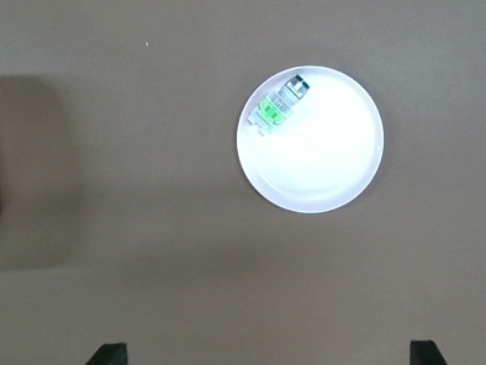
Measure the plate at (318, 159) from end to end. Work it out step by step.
True size ≈ 18.5 cm
Edges: (310, 65), (310, 212)
Size in the image = 212 − 65 = 147 px
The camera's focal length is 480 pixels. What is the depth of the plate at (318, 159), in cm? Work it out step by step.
Distance from the camera = focal length × true size / size in the image = 480 × 18.5 / 147 = 60.4 cm
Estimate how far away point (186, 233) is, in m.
0.63
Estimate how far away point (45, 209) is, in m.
0.63
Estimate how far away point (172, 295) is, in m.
0.64
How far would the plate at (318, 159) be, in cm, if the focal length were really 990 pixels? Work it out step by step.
Distance from the camera = focal length × true size / size in the image = 990 × 18.5 / 147 = 124.6 cm
